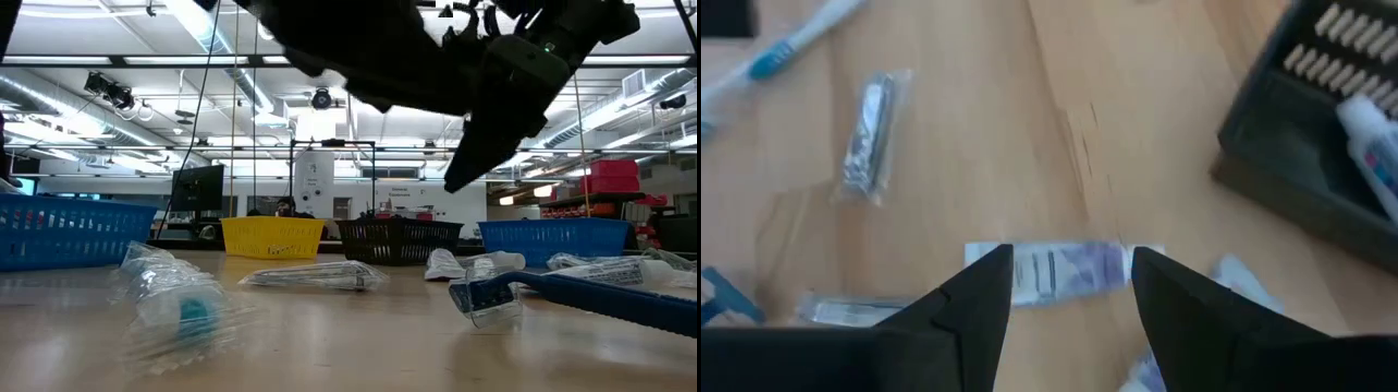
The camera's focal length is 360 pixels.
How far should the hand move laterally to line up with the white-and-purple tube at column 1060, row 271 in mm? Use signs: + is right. -4
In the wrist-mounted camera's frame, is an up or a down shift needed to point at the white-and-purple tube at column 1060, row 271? down
